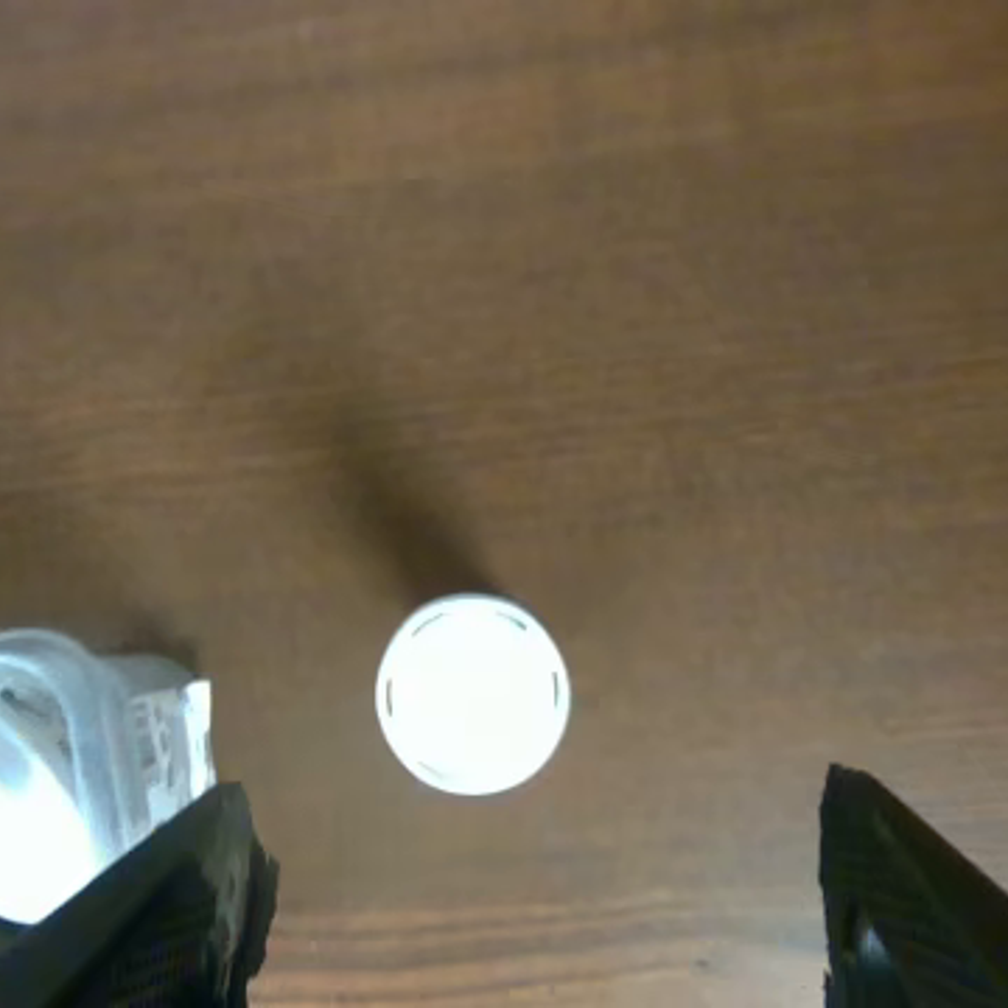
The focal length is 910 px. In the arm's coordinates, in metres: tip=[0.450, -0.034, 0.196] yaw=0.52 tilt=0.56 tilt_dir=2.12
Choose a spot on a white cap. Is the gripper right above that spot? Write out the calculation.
White cap: pixel (474, 687)
Spot straight below the gripper: (507, 746)
Offset right in the image ≈ -0.007 m
Offset up in the image ≈ 0.011 m
Image right, in the arm's axes = (cos(yaw), sin(yaw)) = (cos(0.52), sin(0.52)) = (0.868, 0.497)
Image up, in the arm's axes = (-sin(yaw), cos(yaw)) = (-0.497, 0.868)
Move = offset right * image right + offset up * image up = -0.007 * (0.868, 0.497) + 0.011 * (-0.497, 0.868) = (-0.012, 0.006) m
New position = tip + move = (0.450, -0.034) + (-0.012, 0.006) = (0.438, -0.028) m
Length of the move = sqrt((-0.012)^2 + 0.006^2) = 0.013 m
Lined up (within 0.02 m)? 0.013 < 0.02, so yes
